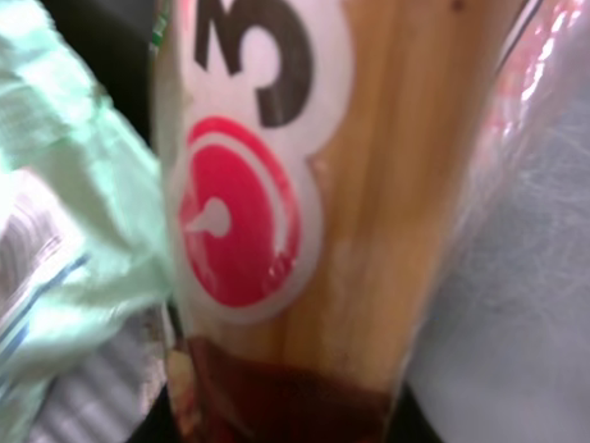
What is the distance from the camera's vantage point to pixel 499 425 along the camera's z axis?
0.344 ft

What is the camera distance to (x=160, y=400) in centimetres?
6.7

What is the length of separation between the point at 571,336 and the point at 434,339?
30 millimetres

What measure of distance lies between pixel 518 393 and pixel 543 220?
0.04 m

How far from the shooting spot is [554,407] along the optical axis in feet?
0.33

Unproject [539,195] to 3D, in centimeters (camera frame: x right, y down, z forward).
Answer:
(5.1, -0.6, 8.9)

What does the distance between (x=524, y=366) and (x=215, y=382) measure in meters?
0.08

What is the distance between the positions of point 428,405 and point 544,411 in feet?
0.09

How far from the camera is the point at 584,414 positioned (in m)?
0.10

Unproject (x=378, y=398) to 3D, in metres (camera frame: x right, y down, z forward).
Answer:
(0.013, 0.029, 0.068)

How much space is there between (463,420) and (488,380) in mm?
13

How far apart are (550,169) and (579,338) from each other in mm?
40

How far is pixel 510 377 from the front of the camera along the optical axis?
10.1 centimetres

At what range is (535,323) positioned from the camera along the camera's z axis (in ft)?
0.32

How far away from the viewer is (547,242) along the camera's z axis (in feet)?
0.30

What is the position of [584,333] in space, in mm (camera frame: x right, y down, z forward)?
(65, 25, 96)

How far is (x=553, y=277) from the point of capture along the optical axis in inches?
3.69

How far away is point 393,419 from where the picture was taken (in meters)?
0.06
